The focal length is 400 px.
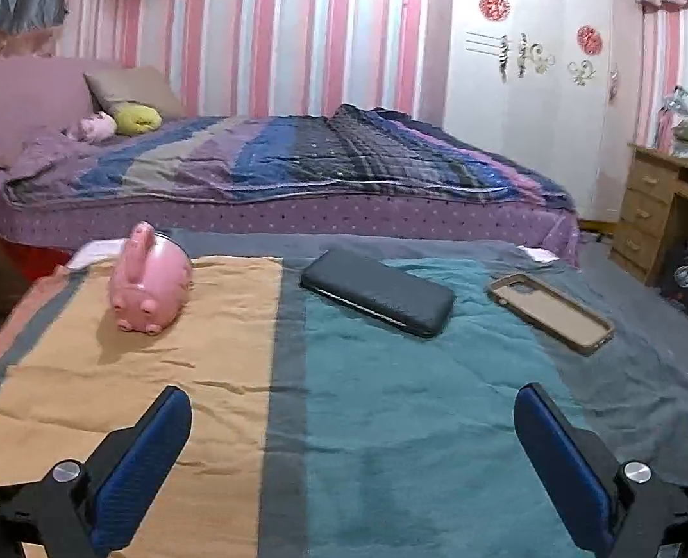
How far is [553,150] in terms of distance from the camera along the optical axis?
87.08 inches

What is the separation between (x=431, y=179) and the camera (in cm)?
97.4

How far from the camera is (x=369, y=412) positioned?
269 millimetres

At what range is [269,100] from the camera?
255.6cm

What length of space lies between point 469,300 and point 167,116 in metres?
2.459

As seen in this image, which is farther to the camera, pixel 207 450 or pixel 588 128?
pixel 588 128

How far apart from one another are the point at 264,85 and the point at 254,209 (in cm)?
201.0

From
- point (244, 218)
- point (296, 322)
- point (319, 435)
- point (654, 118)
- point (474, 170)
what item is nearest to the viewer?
point (319, 435)

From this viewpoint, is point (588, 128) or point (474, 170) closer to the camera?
point (474, 170)

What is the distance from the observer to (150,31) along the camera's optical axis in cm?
220.9

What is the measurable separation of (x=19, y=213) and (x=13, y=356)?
0.897 m

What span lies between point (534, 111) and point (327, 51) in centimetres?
144.1

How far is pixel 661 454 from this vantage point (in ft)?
0.665

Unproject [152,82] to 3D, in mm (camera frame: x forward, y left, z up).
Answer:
(2235, 1310, 1337)

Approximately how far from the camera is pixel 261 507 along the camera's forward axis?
19.2cm

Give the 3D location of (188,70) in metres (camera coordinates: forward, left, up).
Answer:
(2.395, 1.111, 1.483)

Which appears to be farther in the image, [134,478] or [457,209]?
[457,209]

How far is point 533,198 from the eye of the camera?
0.968 m

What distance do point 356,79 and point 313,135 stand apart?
4.480 ft

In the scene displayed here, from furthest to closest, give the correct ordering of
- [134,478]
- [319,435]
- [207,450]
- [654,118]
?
[654,118] > [319,435] > [207,450] > [134,478]

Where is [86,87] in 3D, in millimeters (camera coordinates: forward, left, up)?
(1812, 1553, 1151)

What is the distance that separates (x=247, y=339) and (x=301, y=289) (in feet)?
0.300

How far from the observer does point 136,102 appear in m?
2.014
